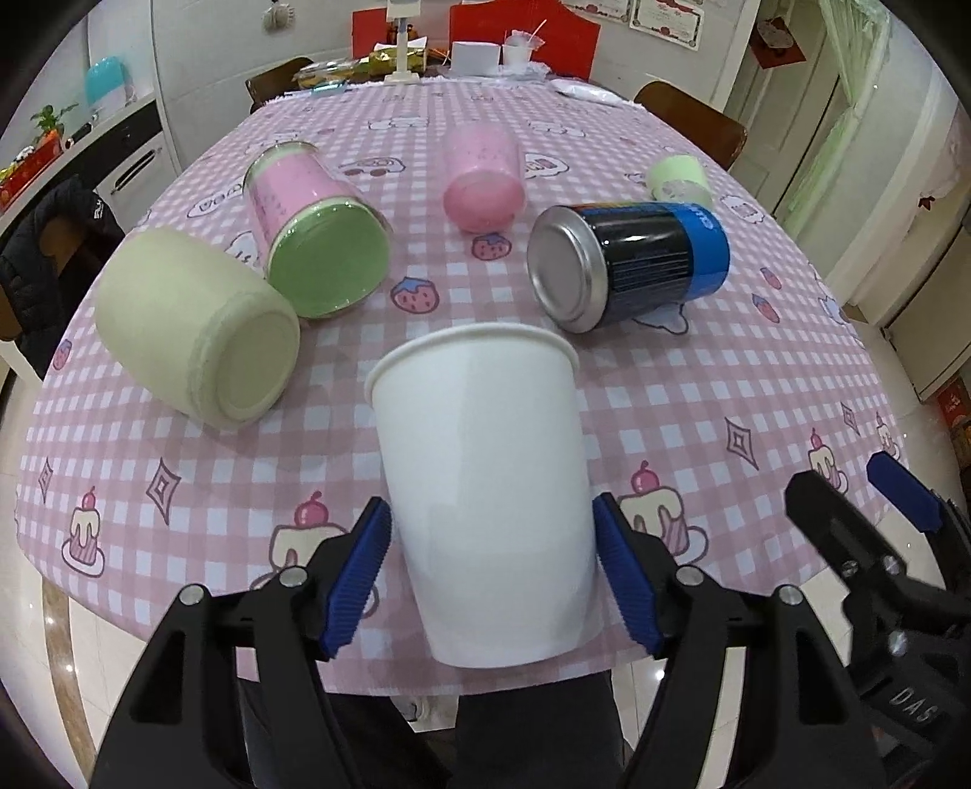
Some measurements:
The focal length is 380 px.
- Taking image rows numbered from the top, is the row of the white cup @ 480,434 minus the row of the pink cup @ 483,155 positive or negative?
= positive
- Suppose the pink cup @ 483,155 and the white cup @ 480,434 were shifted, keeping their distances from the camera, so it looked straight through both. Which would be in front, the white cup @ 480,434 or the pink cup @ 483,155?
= the white cup
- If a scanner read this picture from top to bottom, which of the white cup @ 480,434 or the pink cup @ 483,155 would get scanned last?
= the white cup
